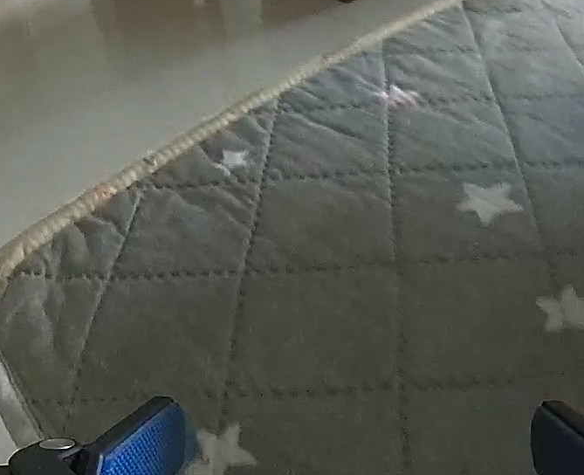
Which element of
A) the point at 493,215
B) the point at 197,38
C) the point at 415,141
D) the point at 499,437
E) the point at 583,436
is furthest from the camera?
the point at 197,38

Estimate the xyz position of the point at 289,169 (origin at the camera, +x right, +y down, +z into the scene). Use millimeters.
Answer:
(-1, -29, 280)

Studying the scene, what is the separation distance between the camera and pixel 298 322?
0.22m

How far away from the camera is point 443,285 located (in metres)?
0.22

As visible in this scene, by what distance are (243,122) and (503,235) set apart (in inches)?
5.45

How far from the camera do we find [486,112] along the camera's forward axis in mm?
294

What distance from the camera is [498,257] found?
0.23 metres

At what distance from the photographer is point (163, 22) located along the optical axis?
218.0 cm

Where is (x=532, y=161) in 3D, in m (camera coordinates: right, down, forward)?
(0.101, -0.033, 0.264)

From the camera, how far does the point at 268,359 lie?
20.7 centimetres

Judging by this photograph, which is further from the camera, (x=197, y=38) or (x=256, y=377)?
(x=197, y=38)

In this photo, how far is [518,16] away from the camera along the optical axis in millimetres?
372

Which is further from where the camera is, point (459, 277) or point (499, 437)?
point (459, 277)

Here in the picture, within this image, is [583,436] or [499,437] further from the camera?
[499,437]

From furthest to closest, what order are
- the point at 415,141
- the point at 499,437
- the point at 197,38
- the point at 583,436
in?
the point at 197,38 → the point at 415,141 → the point at 499,437 → the point at 583,436

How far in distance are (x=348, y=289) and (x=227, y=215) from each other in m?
0.07

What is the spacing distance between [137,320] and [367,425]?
0.09 meters

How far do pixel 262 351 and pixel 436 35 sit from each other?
0.23 meters

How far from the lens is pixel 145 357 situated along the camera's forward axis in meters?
0.21

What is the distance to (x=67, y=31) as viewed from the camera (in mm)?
2270

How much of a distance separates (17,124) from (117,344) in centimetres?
178.2

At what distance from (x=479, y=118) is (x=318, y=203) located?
0.09 meters

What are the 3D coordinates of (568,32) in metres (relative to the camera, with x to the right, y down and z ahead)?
(0.161, -0.123, 0.353)
